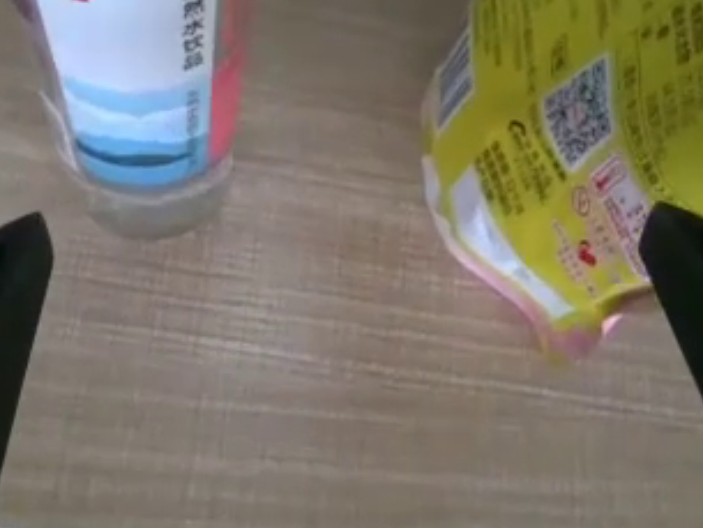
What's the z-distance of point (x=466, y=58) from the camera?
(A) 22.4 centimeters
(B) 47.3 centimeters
(A)
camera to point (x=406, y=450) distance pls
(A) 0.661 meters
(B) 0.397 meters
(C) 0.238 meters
(C)
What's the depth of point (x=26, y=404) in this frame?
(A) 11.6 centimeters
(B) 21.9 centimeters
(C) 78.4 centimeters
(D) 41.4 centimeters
(B)
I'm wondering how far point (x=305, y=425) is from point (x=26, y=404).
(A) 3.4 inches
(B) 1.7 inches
(A)
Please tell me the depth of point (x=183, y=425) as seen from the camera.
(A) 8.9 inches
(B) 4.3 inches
(A)
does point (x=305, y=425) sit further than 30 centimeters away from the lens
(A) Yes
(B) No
(B)
